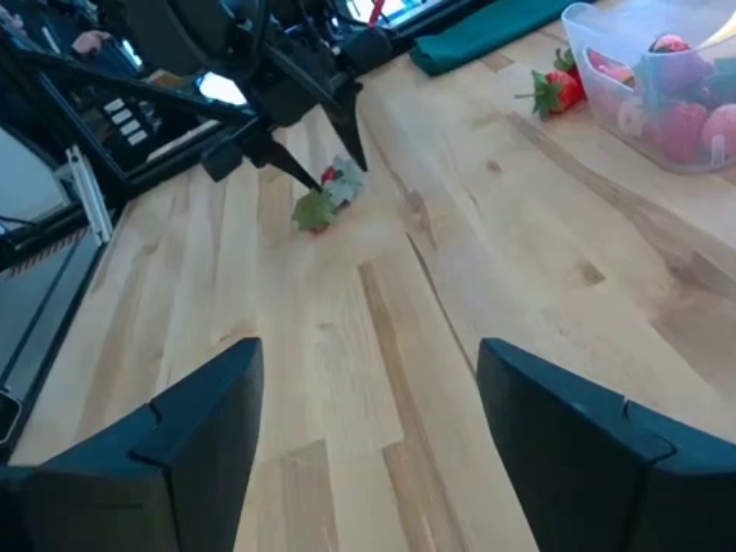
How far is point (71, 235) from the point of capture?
769 millimetres

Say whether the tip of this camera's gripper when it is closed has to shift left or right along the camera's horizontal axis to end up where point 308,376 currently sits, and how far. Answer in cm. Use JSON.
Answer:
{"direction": "left", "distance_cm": 4.2}

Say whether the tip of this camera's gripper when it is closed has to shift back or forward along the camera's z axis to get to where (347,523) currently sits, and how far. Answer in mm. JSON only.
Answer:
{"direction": "forward", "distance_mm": 123}

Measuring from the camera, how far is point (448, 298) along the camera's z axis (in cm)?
31.4

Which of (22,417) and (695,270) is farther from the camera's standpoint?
(22,417)

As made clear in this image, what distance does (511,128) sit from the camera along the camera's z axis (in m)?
0.430

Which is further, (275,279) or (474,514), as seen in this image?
(275,279)

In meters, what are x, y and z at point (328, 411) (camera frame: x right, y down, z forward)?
(-0.023, 0.078, 0.286)

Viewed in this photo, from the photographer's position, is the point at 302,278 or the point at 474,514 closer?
the point at 474,514

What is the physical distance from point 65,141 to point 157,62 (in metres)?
0.458

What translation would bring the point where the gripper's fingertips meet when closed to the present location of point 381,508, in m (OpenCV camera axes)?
(0.002, 0.089, 0.122)

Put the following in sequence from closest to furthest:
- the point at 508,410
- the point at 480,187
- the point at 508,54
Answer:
the point at 508,410
the point at 480,187
the point at 508,54

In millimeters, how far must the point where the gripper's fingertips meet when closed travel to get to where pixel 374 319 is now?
218

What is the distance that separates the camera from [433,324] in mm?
303

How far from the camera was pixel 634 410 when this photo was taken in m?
0.074

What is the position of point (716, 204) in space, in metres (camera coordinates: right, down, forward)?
(0.191, -0.039, 0.283)

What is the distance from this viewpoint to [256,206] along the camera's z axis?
0.534 m

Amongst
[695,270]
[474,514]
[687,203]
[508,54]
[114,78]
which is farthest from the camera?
[114,78]

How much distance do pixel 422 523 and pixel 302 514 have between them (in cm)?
6.3

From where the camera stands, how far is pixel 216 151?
0.389 metres

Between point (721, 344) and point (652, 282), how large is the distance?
0.047m

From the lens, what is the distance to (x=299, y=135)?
2.086ft

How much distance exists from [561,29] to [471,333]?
1.326 feet

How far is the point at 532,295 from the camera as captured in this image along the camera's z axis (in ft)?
0.947

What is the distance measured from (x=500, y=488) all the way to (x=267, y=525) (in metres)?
0.117

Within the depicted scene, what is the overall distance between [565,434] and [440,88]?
21.00 inches

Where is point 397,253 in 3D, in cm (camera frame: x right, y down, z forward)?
(2.1, -1.6, 36.9)
